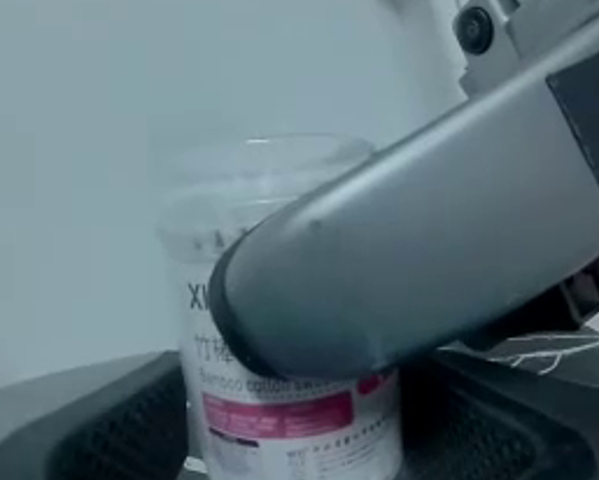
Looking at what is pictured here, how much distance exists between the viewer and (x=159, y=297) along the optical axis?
770mm

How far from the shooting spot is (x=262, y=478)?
0.074 metres

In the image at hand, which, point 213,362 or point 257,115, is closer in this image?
point 213,362

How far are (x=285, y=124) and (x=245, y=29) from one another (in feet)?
0.953

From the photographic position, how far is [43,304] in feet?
2.108

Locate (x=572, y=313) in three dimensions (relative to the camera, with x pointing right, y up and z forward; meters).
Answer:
(0.104, -0.031, 0.117)

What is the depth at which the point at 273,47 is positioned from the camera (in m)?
0.892

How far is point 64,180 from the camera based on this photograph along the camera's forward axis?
0.651 metres

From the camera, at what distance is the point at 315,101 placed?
3.184 feet

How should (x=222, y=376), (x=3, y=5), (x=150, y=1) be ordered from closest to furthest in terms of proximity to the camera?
(x=222, y=376)
(x=3, y=5)
(x=150, y=1)

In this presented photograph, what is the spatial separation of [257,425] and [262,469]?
13 millimetres

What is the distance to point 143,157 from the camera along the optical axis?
73.5 centimetres

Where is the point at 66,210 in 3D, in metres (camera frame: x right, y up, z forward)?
(-0.488, 0.049, 0.659)

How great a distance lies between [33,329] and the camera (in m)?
0.634

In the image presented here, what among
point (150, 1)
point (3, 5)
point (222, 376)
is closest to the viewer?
point (222, 376)

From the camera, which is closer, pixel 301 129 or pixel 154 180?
pixel 154 180

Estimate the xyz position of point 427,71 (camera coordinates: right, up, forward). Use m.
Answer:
(0.481, 0.615, 1.165)

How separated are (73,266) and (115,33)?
0.539 metres

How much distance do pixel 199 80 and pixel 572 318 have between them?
2.851 ft

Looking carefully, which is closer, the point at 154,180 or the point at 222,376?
the point at 222,376

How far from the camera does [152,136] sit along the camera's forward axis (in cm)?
74.3

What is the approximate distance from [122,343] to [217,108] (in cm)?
59.8

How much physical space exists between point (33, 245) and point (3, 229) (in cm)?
7.2
